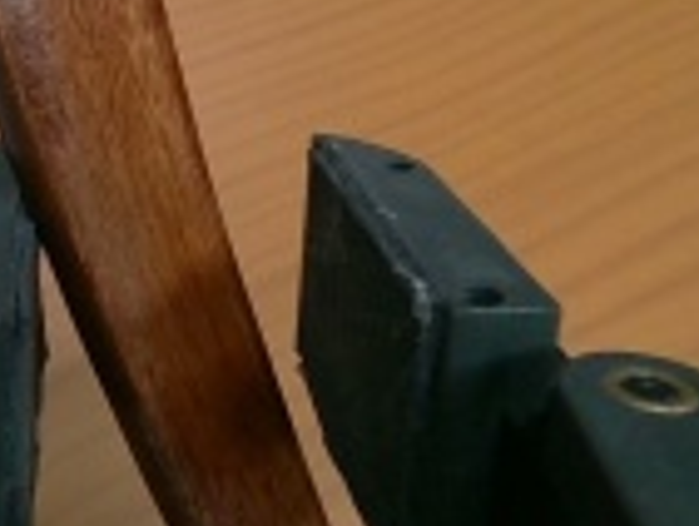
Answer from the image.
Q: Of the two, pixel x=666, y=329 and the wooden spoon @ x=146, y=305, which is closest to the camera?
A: the wooden spoon @ x=146, y=305
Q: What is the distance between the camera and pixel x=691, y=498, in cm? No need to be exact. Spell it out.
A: seven centimetres
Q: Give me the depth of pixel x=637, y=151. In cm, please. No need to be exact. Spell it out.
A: twenty centimetres
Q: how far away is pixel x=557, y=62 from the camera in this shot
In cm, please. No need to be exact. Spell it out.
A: twenty centimetres
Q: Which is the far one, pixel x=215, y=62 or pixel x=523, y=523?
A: pixel x=215, y=62
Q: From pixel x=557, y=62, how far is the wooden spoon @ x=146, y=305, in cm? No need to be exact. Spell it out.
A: thirteen centimetres
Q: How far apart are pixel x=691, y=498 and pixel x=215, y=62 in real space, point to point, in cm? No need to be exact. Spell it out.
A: eleven centimetres
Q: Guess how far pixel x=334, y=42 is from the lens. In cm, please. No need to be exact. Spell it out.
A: seventeen centimetres
